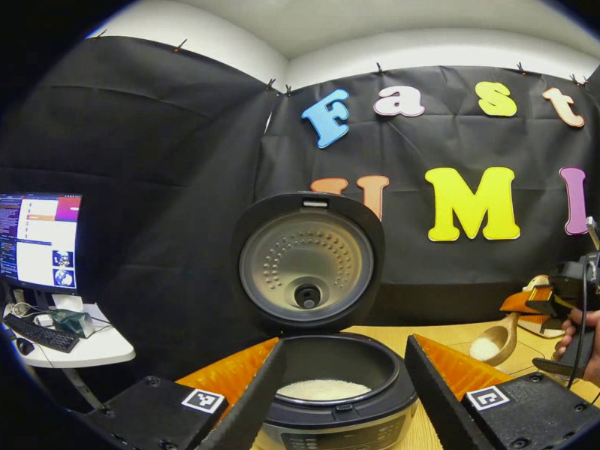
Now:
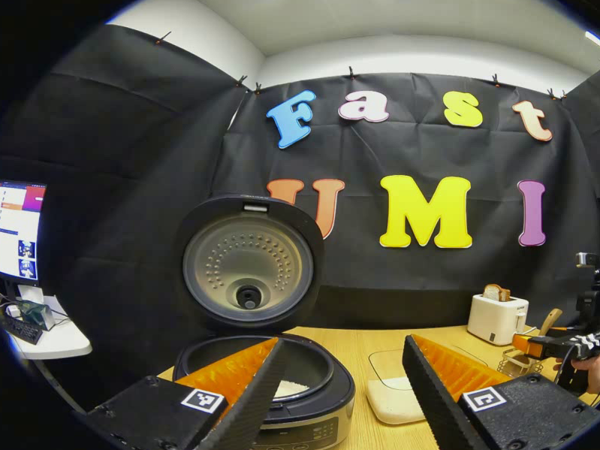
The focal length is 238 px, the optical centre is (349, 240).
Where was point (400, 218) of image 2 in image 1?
[448, 212]
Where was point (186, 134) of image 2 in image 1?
[222, 139]
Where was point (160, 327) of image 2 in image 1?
[207, 330]
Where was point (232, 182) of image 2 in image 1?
[275, 184]
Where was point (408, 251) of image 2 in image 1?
[457, 244]
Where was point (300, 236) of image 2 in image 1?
[361, 231]
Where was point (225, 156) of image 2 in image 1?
[265, 159]
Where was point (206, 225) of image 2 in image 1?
[263, 223]
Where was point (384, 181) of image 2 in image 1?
[428, 175]
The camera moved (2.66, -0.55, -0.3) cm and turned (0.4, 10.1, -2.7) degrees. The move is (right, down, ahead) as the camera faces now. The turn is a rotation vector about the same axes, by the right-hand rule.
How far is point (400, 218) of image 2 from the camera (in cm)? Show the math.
Match in image 1: (448, 212)
Lens distortion: too large to triangulate
Depth ≈ 80.8 cm
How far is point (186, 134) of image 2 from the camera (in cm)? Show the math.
Match in image 1: (222, 139)
Lens distortion: too large to triangulate
Depth ≈ 74.7 cm
